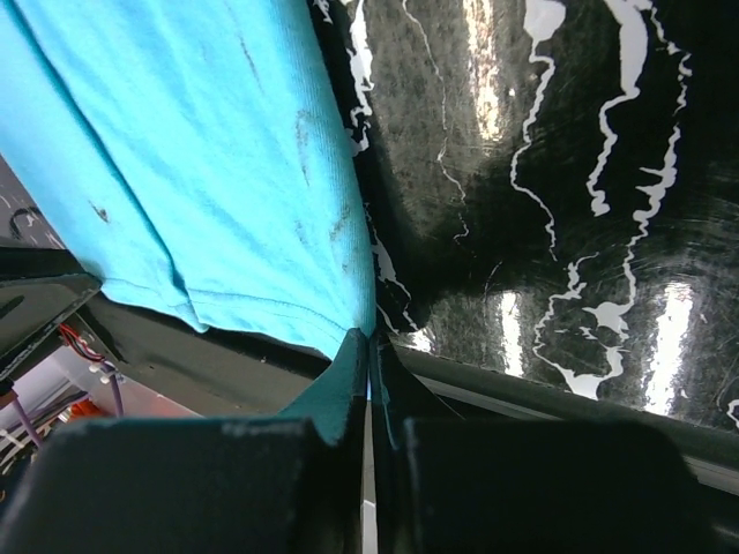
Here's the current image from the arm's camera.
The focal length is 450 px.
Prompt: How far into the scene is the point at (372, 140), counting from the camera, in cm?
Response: 11.5 centimeters

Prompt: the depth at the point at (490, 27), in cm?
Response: 8.4 centimeters

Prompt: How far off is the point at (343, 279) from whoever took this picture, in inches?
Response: 5.2 inches

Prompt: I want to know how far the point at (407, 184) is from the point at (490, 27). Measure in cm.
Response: 4.3 centimeters

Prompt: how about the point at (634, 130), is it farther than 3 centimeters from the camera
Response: Yes

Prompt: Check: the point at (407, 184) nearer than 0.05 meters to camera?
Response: No

